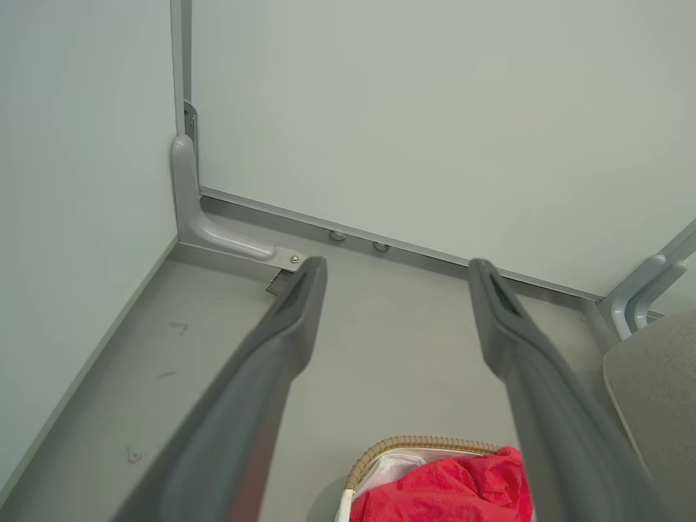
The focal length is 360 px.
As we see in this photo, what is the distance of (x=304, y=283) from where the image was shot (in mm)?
96

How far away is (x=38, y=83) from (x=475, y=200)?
599 millimetres

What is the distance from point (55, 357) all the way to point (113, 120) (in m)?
0.24

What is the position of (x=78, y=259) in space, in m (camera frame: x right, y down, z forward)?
(-0.261, -0.002, 0.362)

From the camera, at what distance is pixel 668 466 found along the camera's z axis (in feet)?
1.40

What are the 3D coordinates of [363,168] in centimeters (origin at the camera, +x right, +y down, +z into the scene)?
(2.9, -16.4, 61.8)

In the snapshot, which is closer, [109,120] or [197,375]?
[109,120]

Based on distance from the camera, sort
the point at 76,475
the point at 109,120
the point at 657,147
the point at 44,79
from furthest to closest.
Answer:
the point at 657,147
the point at 76,475
the point at 109,120
the point at 44,79

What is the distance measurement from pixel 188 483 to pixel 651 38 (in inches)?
26.31

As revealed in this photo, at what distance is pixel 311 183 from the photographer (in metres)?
0.65

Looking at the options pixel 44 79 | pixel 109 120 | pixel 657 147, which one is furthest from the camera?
pixel 657 147

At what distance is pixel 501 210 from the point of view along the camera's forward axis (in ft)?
2.12

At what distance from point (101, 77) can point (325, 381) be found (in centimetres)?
46.9

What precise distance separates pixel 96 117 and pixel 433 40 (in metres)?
0.41

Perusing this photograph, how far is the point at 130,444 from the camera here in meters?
0.46

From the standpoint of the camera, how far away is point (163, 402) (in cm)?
49.9

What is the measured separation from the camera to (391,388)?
1.922 feet

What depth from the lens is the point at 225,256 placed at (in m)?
0.69

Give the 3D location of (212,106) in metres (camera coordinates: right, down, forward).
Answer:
(-0.214, -0.246, 0.571)

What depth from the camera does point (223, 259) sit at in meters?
0.69

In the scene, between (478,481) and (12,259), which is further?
(478,481)

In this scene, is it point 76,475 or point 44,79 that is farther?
point 76,475

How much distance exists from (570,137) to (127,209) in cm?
64.2
